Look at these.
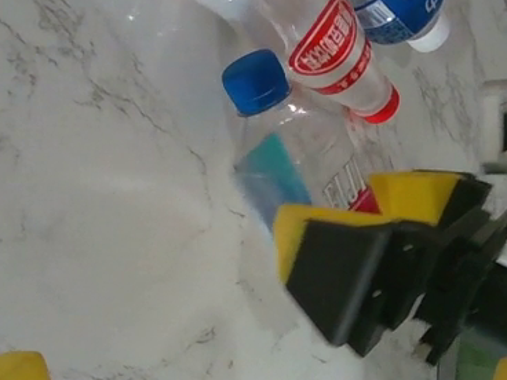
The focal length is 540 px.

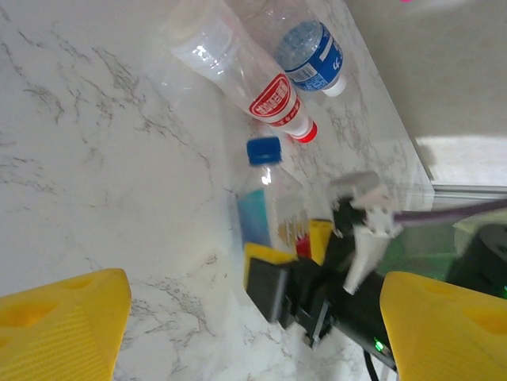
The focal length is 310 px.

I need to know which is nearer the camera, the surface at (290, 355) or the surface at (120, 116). surface at (120, 116)
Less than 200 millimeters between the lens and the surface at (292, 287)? No.
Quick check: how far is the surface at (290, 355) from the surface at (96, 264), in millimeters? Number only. 293
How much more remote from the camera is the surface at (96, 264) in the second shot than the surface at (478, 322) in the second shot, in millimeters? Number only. 159
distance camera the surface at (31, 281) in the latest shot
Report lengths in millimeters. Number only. 200
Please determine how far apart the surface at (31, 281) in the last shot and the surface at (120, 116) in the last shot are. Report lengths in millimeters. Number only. 129
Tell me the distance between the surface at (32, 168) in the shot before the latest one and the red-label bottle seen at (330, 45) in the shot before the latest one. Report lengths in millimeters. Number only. 155
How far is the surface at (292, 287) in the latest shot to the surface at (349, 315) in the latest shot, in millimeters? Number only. 46
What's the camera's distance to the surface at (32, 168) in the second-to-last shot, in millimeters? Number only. 230
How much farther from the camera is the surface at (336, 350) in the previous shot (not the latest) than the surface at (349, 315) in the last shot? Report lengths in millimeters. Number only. 151
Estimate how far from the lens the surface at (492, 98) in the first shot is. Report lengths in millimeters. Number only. 224
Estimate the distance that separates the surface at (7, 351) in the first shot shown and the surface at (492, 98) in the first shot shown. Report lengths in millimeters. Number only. 229
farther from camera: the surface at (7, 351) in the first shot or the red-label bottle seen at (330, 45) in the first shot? red-label bottle seen at (330, 45) in the first shot
